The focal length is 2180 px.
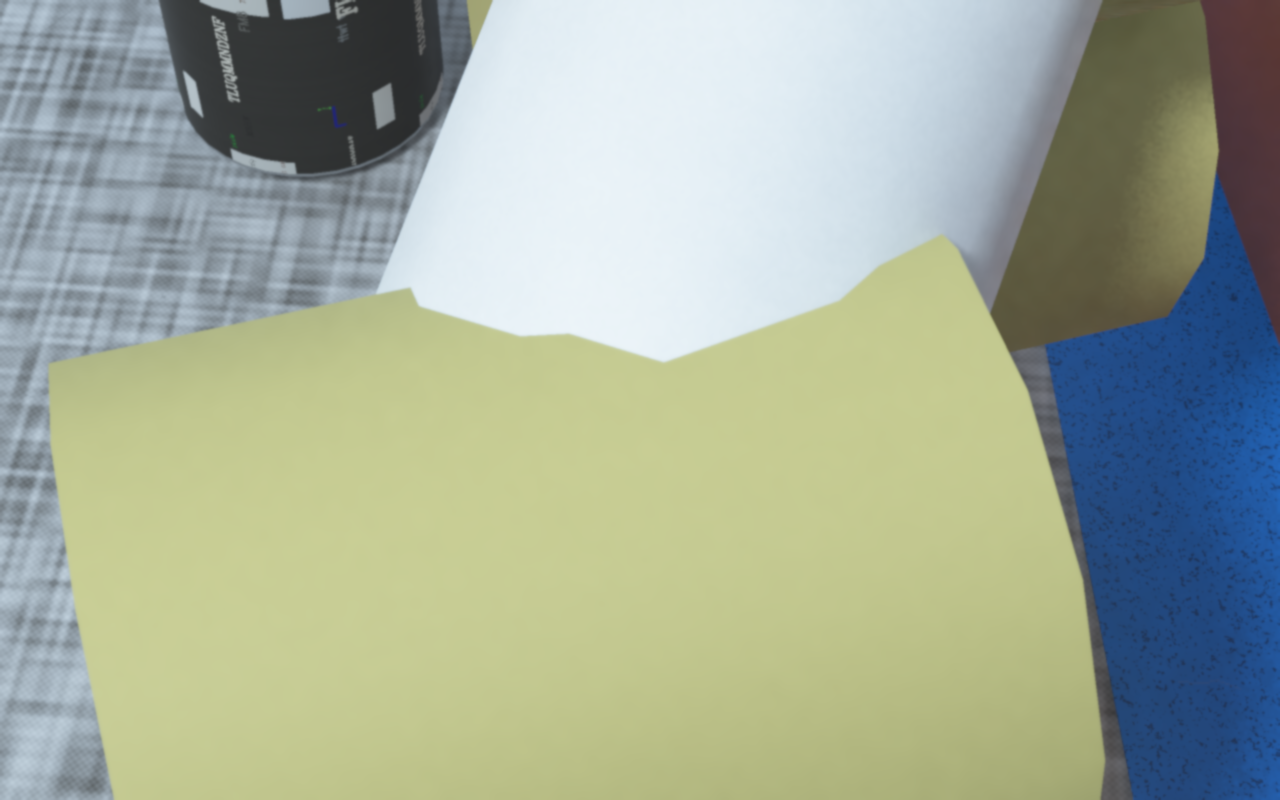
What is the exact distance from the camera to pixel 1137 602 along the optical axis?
0.465 metres

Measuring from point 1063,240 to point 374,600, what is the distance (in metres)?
0.151

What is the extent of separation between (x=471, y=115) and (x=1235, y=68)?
1.069 ft

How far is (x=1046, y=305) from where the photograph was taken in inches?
13.03

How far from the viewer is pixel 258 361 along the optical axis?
0.735 feet

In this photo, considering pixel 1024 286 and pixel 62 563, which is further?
pixel 62 563

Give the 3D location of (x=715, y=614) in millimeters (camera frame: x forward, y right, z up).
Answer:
(209, 7, -21)

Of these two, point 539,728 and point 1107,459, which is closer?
point 539,728

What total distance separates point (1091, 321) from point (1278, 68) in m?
0.180

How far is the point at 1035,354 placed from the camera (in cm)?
50.6

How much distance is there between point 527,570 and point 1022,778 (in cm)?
5.4

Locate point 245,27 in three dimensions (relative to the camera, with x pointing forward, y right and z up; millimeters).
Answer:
(493, -89, 84)

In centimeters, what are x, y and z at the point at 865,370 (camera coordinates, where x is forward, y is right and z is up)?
(21.9, 2.3, 0.3)

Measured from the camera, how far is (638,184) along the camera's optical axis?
8.80 inches

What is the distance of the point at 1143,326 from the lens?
20.08 inches

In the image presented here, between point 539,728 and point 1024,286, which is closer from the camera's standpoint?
point 539,728

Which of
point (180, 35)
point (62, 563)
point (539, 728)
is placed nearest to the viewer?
point (539, 728)

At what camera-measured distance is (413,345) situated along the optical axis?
223 mm

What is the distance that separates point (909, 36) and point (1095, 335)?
0.292 meters

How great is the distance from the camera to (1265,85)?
0.502 m

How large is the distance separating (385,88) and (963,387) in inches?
12.76

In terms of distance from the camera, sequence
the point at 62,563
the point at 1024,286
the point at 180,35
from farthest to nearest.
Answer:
the point at 180,35, the point at 62,563, the point at 1024,286

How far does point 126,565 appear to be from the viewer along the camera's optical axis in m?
0.204
